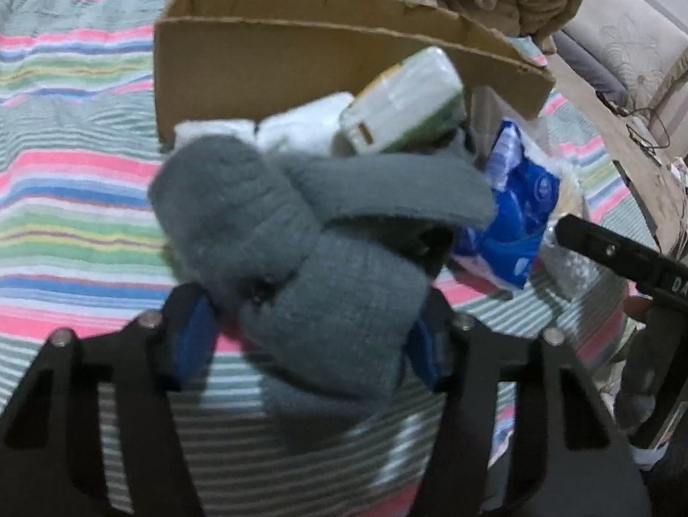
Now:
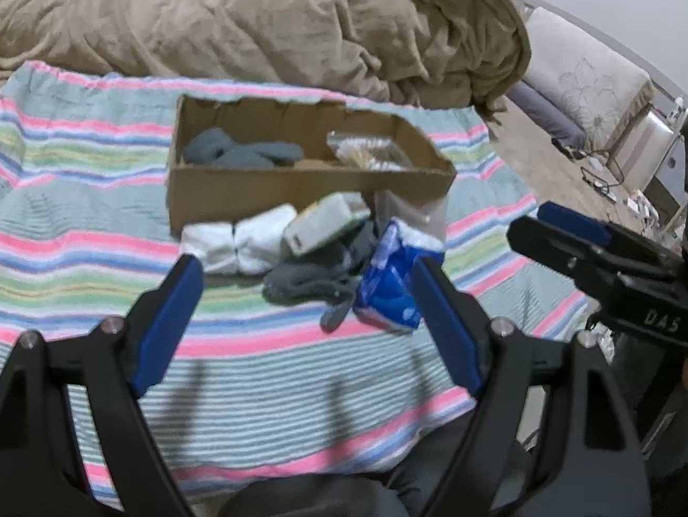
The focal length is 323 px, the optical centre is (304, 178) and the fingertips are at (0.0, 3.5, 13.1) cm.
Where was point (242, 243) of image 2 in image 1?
[272, 145]
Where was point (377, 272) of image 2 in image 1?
[495, 194]
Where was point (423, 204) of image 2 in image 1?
[526, 115]
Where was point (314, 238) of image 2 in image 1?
[396, 125]
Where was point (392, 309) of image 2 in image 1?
[505, 259]
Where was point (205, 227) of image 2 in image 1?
[210, 124]
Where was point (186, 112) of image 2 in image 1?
out of view
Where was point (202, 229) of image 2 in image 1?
[206, 126]
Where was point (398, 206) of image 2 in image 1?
[503, 111]
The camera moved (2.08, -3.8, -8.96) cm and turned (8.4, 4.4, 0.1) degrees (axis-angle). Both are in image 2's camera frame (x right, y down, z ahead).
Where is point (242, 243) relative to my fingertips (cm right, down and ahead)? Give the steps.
Match in image 1: (272, 145)
Lens distortion: small
Corrected for the turn = (272, 145) rotated by (-8.4, -4.4, -0.1) degrees = (247, 192)
Disparity in y = 192 - 243 = -51 px
Pixels from centre = 192 - 178 = 14 px
Depth = (focal length · move down - pixels from centre · move ahead) / disparity = (323 · (-3.8) - 14 · (-8.96)) / (-51) = (-1227.4 - (-125.44)) / (-51) = -1101.96 / (-51) = 21.6 cm
Right of the camera ≈ -4.3 cm
Down from the camera ≈ 4.5 cm
From the fingertips = (right, down, depth) - fingertips = (-4.3, 4.5, 21.6) - (0.0, 3.5, 13.1) = (-4.3, 1.0, 8.5) cm
Between the fingers? no
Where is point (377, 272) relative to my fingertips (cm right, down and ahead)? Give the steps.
Match in image 1: (495, 194)
Lens distortion: too large to triangulate
Estimated depth ≈ 22.0 cm
Right of the camera ≈ 5.3 cm
Down from the camera ≈ 6.7 cm
From the fingertips = (right, down, depth) - fingertips = (5.3, 6.7, 22.0) - (0.0, 3.5, 13.1) = (5.3, 3.2, 8.9) cm
Between the fingers? no
